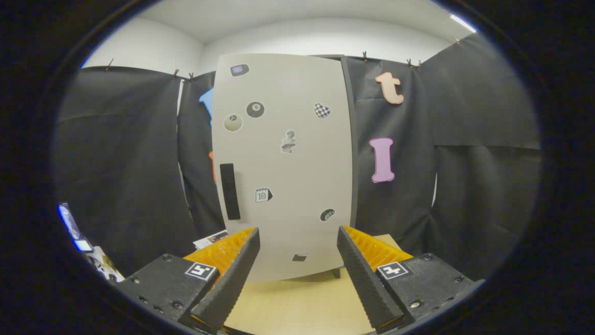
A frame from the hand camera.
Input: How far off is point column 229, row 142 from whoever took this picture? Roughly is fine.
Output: Roughly 332 mm from the viewpoint.
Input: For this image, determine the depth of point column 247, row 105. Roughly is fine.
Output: It's roughly 336 mm from the lens.
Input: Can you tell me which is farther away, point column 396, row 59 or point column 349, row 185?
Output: Point column 396, row 59 is further away.
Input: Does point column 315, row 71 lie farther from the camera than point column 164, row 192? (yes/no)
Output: no
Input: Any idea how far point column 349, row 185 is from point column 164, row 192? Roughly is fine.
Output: Somewhere around 1135 mm.
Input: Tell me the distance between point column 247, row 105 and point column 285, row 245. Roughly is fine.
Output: It's about 407 mm.
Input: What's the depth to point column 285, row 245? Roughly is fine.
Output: 401 mm.
